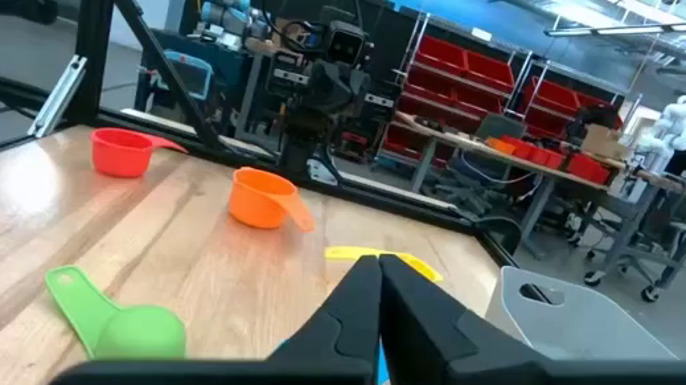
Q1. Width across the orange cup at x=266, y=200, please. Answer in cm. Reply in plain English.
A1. Edge to edge, the orange cup at x=266, y=200 spans 9.1cm.

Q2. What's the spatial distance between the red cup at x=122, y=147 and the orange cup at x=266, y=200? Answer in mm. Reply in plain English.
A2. The segment joining the red cup at x=122, y=147 and the orange cup at x=266, y=200 has a length of 196mm.

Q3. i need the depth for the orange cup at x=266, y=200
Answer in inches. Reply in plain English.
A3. The orange cup at x=266, y=200 is at a depth of 20.5in.

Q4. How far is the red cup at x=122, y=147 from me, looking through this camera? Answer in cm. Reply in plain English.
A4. The camera sees the red cup at x=122, y=147 at a depth of 53.4cm.

